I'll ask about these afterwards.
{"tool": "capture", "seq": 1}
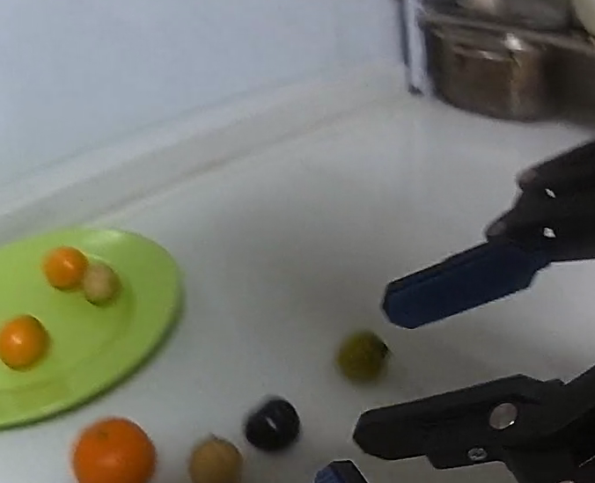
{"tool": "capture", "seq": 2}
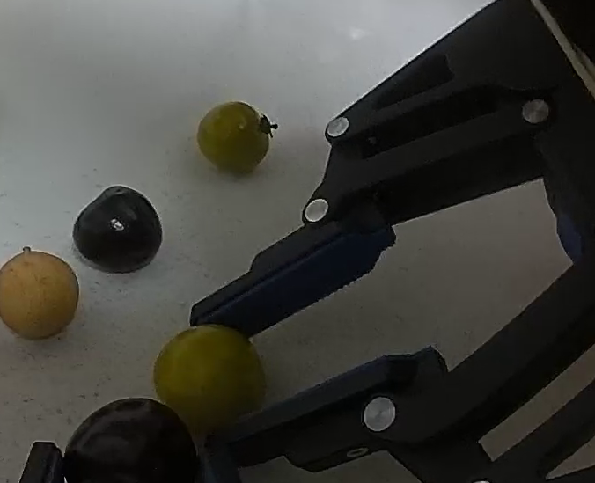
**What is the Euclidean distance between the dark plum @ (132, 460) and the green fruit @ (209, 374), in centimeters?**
3.1 cm.

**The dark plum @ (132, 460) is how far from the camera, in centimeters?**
10.0 cm.

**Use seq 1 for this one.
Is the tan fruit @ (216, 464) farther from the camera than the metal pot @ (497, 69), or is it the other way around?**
The metal pot.

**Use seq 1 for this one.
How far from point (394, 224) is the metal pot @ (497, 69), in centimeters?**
33.2 cm.

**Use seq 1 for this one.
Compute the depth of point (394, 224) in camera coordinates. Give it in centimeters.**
44.8 cm.

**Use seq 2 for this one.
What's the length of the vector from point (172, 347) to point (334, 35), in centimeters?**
28.2 cm.

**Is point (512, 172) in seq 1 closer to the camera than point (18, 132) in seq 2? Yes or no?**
No.

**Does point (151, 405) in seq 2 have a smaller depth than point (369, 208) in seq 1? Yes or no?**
Yes.

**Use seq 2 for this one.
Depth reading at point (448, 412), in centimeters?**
9.4 cm.

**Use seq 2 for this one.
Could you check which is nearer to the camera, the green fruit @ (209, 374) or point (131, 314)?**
The green fruit @ (209, 374).

